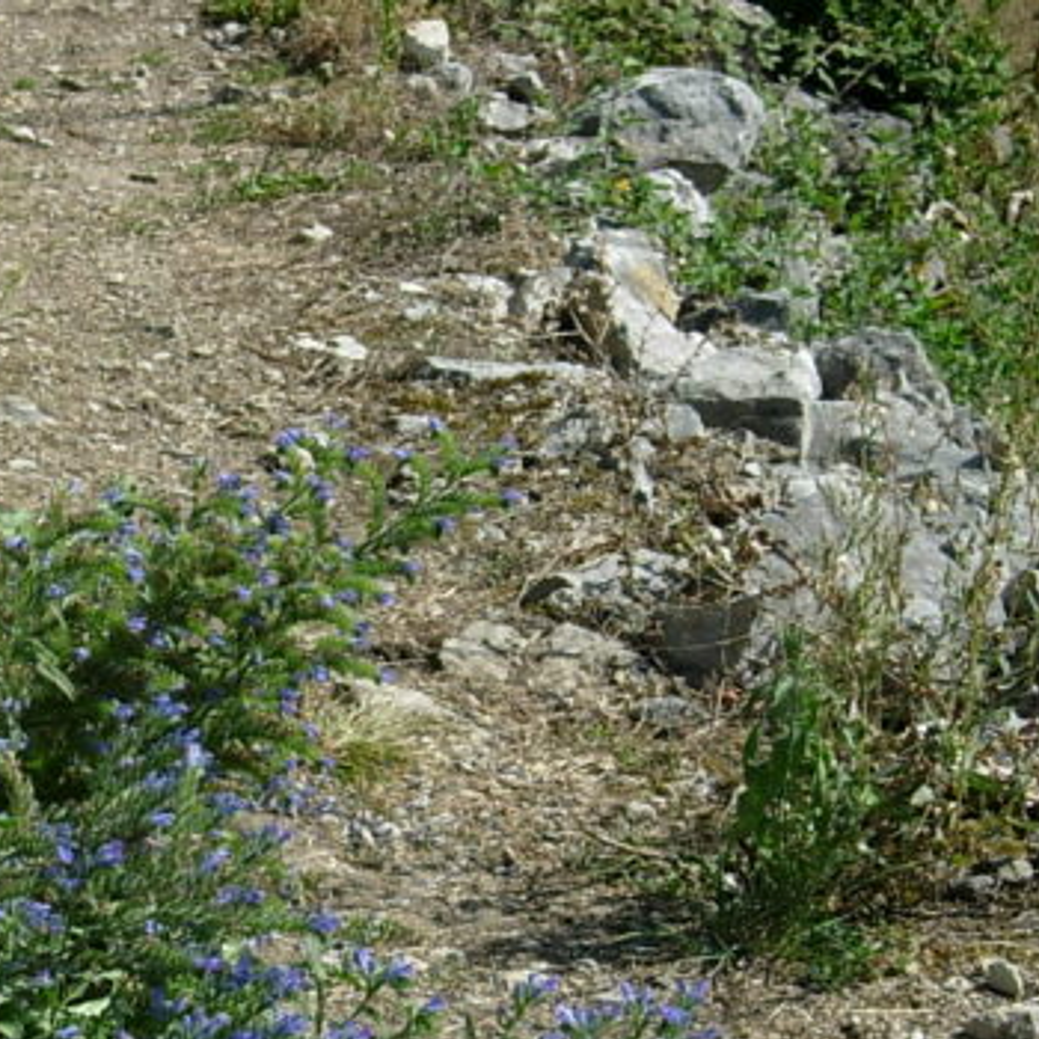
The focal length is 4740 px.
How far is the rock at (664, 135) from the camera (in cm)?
509.3
